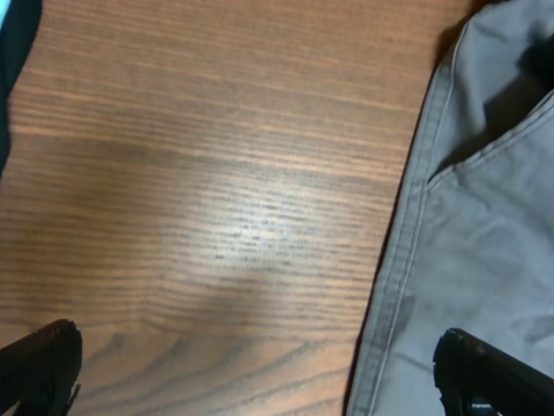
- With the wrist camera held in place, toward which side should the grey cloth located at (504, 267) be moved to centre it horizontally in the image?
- left
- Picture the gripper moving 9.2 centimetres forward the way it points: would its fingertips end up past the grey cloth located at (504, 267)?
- no
